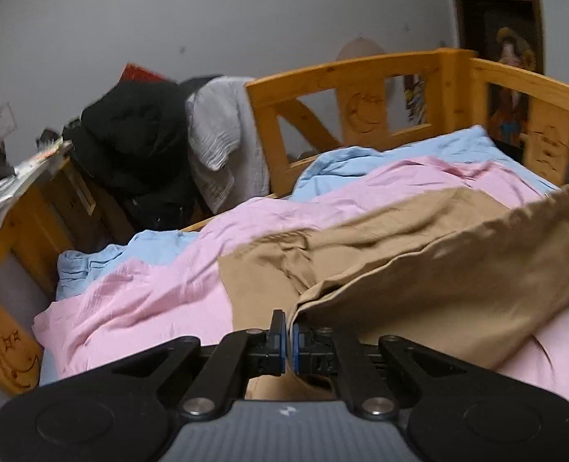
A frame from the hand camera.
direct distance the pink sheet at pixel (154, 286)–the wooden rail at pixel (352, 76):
56.4 centimeters
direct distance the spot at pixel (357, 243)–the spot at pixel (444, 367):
32.9 centimeters
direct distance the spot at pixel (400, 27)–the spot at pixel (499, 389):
278.9 centimeters
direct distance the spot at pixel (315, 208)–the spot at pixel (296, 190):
11.3 centimeters
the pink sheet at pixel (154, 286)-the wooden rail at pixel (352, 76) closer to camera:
The pink sheet
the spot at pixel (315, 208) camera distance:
53.6 centimeters
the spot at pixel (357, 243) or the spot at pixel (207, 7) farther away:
The spot at pixel (207, 7)
